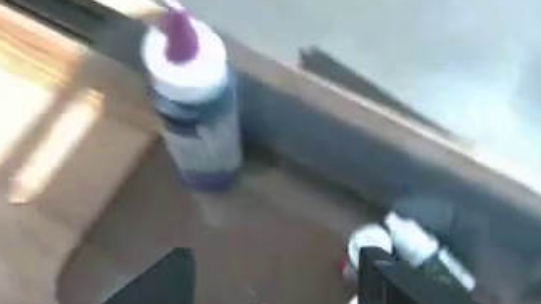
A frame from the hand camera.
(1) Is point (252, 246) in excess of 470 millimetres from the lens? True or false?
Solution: false
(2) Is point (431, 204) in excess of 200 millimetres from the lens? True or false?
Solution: true
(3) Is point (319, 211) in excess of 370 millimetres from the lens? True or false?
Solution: false
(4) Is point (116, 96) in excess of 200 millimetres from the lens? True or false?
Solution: true
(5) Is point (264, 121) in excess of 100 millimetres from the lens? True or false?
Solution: true
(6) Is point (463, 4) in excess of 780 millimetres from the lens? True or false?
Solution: true
